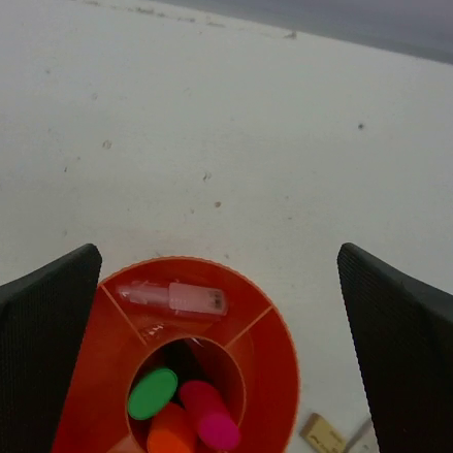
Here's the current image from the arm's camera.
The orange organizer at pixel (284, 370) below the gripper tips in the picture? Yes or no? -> Yes
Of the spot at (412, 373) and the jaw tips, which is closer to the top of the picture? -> The jaw tips
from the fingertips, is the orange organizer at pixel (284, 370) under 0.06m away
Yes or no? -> No
